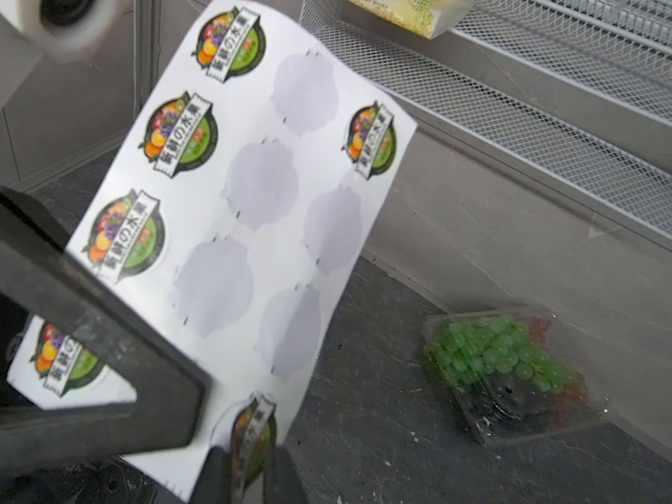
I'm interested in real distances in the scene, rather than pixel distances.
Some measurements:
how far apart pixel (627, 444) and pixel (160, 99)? 75.6 cm
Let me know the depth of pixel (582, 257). 61.2 cm
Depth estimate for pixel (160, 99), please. 10.7 cm
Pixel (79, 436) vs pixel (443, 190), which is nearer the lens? Pixel (79, 436)
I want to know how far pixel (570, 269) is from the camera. 62.7 cm
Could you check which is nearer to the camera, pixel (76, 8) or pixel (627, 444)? Pixel (76, 8)
